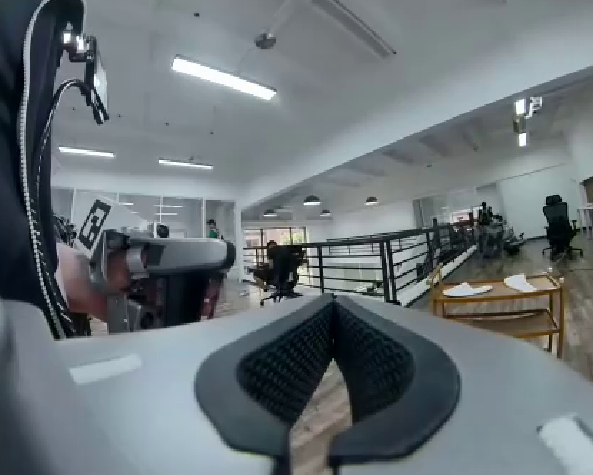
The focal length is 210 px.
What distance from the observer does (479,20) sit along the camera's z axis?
3.318ft

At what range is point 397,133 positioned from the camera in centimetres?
217.3

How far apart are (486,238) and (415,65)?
434.6cm

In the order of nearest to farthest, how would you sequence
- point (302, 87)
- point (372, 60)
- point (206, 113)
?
point (372, 60)
point (302, 87)
point (206, 113)

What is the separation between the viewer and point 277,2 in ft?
4.948

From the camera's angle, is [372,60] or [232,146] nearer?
[372,60]

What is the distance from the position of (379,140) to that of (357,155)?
15.30 inches

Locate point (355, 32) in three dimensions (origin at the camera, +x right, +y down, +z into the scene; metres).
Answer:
(0.616, -2.426, 1.768)

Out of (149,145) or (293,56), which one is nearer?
(293,56)

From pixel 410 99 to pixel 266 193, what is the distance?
147.18 inches

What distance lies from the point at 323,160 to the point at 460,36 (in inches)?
103.71

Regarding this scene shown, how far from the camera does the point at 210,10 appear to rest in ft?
5.231

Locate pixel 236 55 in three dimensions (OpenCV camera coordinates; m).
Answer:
(-0.959, -2.450, 2.329)

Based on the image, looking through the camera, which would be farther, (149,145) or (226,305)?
(149,145)

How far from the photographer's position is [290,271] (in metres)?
3.615

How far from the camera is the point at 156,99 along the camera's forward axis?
10.372 feet

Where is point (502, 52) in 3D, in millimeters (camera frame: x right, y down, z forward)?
(1973, -1718, 982)

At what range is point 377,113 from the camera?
2390 mm

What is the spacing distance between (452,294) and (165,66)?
4.251 meters

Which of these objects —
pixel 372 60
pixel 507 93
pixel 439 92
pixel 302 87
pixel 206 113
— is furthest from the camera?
pixel 206 113

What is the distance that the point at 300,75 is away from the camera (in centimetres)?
273.8

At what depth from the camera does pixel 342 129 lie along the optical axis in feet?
9.707

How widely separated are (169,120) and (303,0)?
144.80 inches
